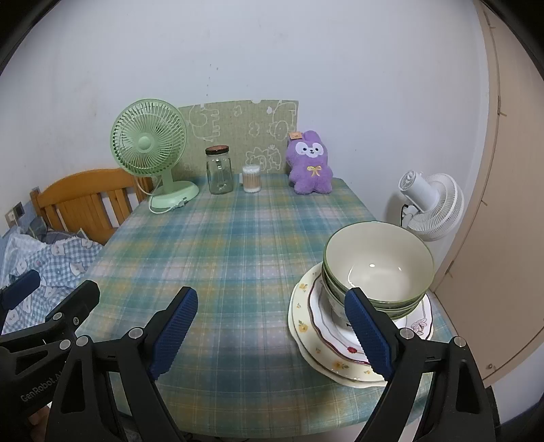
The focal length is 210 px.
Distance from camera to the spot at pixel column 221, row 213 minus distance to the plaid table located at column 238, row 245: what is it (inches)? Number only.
4.3

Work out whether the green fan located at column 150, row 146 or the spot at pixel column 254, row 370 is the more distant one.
green fan located at column 150, row 146

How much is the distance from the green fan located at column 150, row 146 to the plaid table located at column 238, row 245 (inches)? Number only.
13.0

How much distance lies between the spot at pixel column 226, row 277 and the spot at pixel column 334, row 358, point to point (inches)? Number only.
8.8

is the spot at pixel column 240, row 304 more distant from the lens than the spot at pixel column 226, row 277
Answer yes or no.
No.

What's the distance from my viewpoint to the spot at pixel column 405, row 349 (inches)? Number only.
2.3

